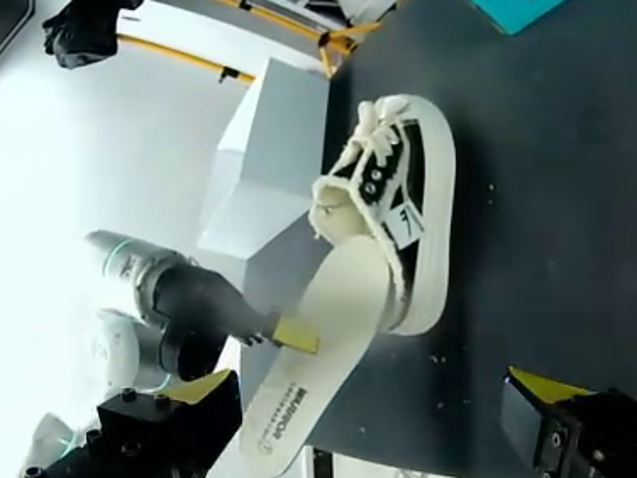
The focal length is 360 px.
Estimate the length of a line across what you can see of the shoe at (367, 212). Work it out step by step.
Actual size: about 13.5 cm
Endpoints: (312, 209), (451, 218)
Size in pixels = sqrt((451 - 312)^2 + (218 - 209)^2) = 139 px
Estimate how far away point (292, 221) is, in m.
0.66
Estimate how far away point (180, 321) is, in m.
0.30
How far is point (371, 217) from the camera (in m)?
0.29
